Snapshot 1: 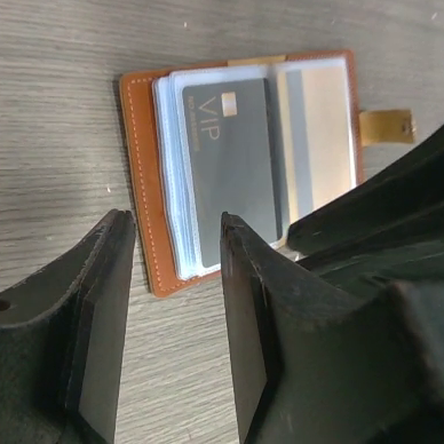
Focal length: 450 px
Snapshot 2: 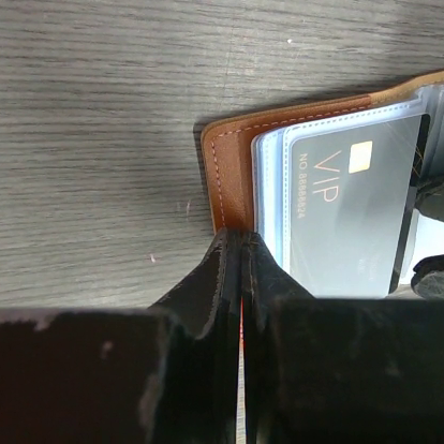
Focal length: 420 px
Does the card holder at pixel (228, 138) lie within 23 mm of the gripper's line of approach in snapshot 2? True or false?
False

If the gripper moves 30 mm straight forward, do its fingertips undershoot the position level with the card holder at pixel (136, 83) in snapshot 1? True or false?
True

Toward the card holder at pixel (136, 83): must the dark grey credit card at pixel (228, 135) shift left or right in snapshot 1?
left

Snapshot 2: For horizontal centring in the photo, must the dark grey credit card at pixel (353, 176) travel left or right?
left

